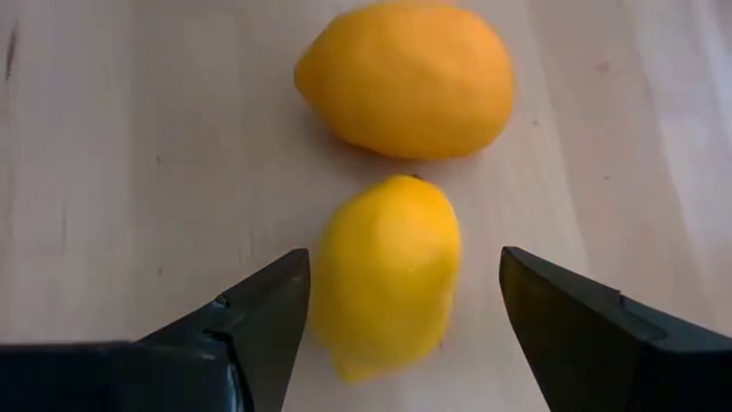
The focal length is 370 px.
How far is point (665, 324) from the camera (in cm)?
6.2
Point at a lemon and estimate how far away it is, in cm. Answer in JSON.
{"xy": [386, 276], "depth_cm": 10.9}
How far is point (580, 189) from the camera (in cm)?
16.3
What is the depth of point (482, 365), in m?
0.147
